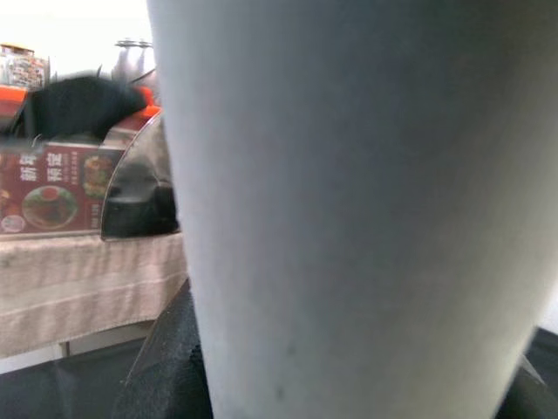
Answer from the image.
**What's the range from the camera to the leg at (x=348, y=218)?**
Around 5 cm

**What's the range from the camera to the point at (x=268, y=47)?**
Around 4 cm

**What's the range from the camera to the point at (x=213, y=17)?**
Around 4 cm

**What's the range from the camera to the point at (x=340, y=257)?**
Around 5 cm

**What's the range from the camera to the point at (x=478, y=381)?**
Around 6 cm

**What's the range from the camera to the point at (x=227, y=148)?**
Around 5 cm

